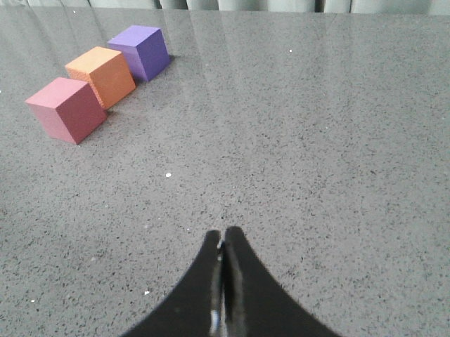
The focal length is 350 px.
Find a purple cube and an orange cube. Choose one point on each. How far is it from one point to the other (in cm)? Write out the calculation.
Purple cube: pixel (141, 43), depth ≈ 51.4 cm
Orange cube: pixel (102, 67), depth ≈ 48.0 cm
Gap across the image ≈ 6.3 cm
Depth gap = 51.4 − 48.0 = 3.4 cm
Total distance = √(gap across the image² + depth gap²) = √(6.3² + 3.4²) = 7.2 cm
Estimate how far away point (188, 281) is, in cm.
8.2
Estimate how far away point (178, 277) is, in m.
0.295
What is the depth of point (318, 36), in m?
0.556
